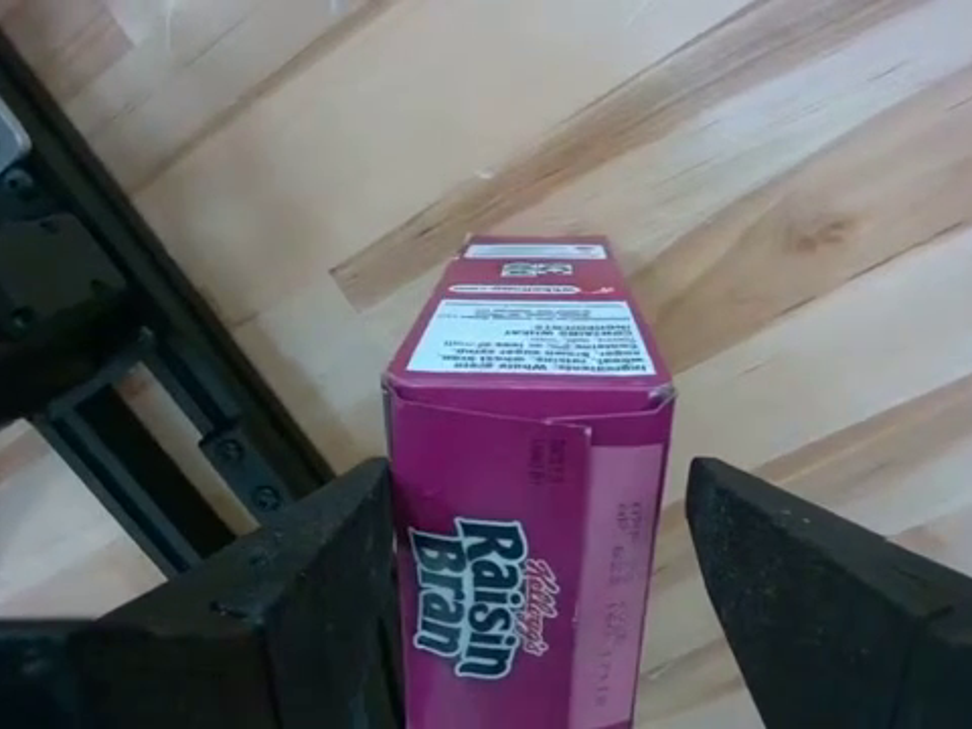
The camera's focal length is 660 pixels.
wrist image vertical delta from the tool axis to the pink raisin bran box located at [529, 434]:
1.6 cm up
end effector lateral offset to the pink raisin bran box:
0.4 cm to the left
